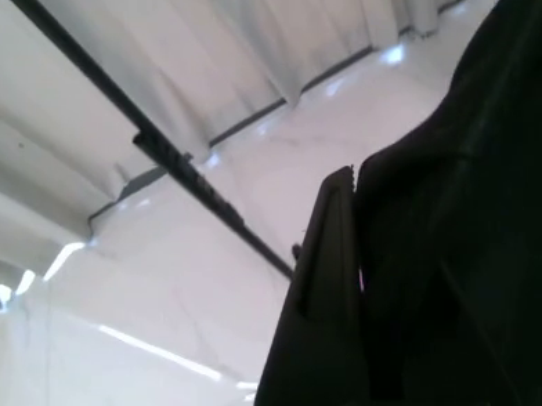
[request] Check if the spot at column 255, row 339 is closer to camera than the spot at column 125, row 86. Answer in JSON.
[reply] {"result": true}
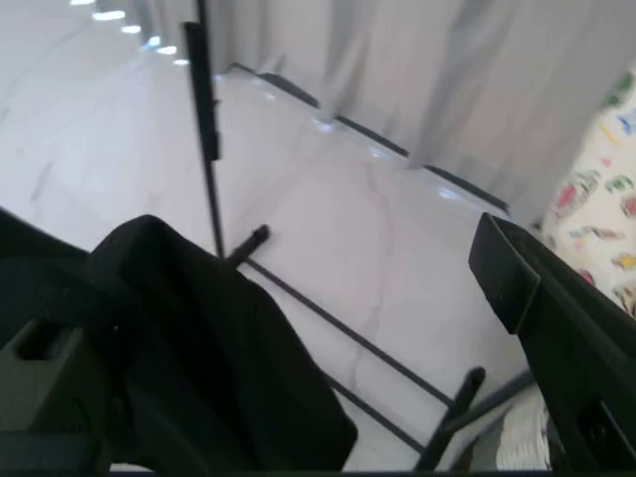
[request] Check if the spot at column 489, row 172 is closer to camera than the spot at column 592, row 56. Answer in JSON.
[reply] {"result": false}
